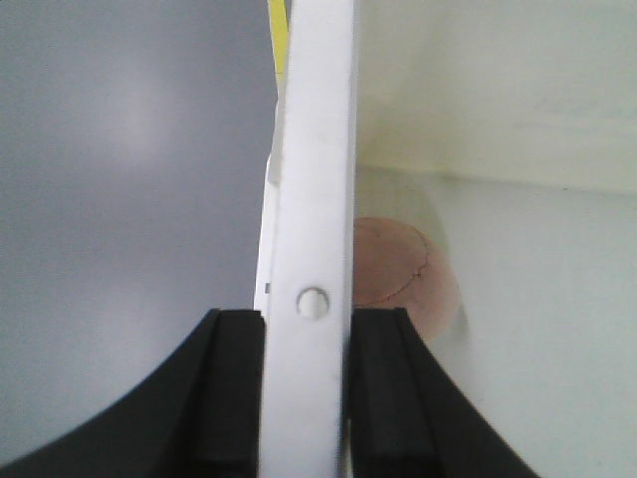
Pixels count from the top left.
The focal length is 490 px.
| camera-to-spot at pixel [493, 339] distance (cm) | 32.0 |
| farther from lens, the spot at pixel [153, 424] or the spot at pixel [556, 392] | spot at pixel [556, 392] |
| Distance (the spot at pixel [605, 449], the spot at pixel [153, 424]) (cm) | 32.7 |
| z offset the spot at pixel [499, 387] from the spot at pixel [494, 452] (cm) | 23.6 |
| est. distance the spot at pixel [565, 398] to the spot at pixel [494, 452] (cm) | 28.5 |
